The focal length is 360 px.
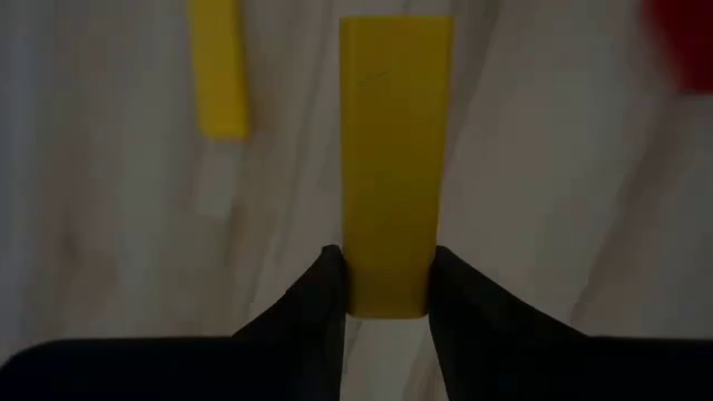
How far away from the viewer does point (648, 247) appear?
225 millimetres

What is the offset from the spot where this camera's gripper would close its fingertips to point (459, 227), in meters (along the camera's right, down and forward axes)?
(0.051, -0.004, 0.109)

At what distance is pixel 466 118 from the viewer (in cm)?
20.4

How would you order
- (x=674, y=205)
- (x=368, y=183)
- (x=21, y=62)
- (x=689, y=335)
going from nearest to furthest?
(x=368, y=183)
(x=21, y=62)
(x=674, y=205)
(x=689, y=335)

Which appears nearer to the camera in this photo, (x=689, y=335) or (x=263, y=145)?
(x=263, y=145)

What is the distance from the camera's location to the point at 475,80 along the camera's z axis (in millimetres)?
199

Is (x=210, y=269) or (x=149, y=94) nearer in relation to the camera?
(x=149, y=94)

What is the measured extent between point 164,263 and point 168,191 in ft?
0.15

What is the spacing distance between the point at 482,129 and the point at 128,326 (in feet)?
0.82

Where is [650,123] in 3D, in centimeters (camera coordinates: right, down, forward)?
(16.9, -4.7, 20.7)

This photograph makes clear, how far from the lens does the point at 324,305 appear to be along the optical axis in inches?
2.73

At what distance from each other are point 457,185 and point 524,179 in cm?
4.0

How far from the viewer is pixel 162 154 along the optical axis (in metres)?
0.20

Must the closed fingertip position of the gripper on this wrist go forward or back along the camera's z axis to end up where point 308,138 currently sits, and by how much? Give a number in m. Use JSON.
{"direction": "forward", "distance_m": 0.094}

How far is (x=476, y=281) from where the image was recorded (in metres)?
0.08

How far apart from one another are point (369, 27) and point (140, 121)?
17.7cm

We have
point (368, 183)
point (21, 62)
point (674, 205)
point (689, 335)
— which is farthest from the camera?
point (689, 335)

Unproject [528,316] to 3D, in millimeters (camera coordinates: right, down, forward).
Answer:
(31, 20, 64)

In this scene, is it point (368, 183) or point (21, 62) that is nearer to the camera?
point (368, 183)

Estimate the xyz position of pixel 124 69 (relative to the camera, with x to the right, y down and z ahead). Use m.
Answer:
(-0.127, -0.072, 0.193)

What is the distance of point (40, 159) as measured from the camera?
0.665 ft

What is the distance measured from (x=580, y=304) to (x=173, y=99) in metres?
0.28

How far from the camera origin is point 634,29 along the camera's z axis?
195mm

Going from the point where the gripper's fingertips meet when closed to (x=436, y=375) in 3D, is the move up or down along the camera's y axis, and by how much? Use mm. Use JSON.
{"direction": "down", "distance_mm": 98}

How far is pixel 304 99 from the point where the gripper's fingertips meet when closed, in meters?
0.12

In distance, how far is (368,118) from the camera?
0.08 meters

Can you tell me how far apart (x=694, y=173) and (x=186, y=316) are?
32.5 cm
